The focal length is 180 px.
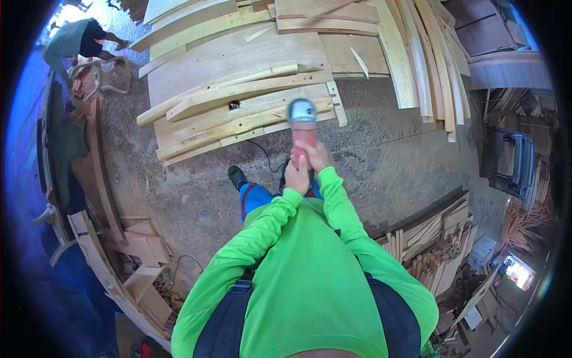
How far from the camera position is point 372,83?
4.149ft

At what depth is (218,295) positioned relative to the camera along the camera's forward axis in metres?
0.242

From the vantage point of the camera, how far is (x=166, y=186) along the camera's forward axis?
4.710 feet

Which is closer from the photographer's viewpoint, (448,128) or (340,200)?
(340,200)

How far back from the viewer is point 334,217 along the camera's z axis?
0.452 metres

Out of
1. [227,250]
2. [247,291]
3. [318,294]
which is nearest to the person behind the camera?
[318,294]

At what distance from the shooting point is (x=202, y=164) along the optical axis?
1411mm

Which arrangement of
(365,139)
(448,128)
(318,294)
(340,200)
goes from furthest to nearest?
(365,139) → (448,128) → (340,200) → (318,294)

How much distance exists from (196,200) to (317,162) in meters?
1.307

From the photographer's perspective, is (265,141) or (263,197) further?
(265,141)

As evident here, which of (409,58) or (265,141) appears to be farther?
(265,141)

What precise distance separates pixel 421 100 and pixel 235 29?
775 mm

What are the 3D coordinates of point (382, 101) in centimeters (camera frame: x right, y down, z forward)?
(82.9, -60.3, 130.4)

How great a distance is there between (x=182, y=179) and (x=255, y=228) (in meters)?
1.295

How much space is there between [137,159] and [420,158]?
9.043 feet

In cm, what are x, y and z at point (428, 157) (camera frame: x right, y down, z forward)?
(140.8, -15.1, 138.9)

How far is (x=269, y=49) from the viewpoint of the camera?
543 mm

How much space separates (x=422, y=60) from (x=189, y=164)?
5.584 ft

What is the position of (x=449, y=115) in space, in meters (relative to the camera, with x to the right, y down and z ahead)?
(0.676, -0.236, 0.490)

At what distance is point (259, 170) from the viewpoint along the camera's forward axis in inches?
55.83

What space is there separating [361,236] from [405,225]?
4.641ft

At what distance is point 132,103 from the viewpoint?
4.187ft

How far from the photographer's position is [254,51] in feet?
1.788
